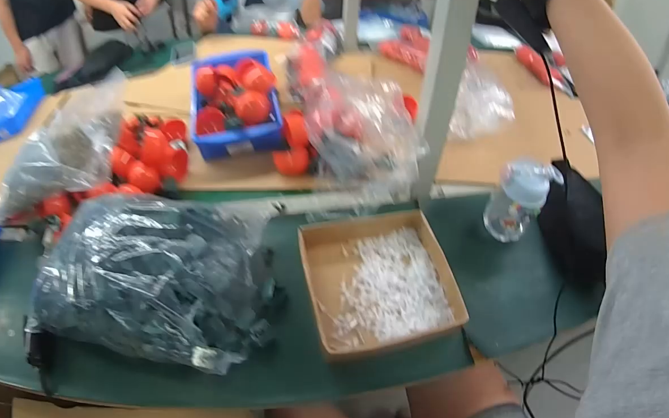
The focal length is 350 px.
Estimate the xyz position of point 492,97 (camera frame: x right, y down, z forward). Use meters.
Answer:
(0.344, -0.240, 0.674)

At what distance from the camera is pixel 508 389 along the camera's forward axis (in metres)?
0.505

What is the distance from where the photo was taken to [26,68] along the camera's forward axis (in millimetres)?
1106

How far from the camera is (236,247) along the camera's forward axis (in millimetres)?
466

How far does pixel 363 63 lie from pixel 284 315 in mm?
764

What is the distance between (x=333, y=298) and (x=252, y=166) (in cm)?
31.7

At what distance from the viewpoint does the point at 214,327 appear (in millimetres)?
401

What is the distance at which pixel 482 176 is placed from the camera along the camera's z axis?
2.454 feet

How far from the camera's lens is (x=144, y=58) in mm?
1042

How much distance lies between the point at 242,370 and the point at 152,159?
1.300ft

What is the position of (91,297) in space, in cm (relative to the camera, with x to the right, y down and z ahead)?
(-29.2, 10.8, 33.4)

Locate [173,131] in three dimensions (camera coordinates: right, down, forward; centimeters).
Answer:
(-35.4, -16.7, 69.0)

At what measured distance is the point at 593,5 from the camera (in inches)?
6.70

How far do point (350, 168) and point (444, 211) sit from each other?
18.2cm

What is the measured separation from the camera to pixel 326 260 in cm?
50.1

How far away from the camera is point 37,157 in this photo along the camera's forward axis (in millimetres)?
483

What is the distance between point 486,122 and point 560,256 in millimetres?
318
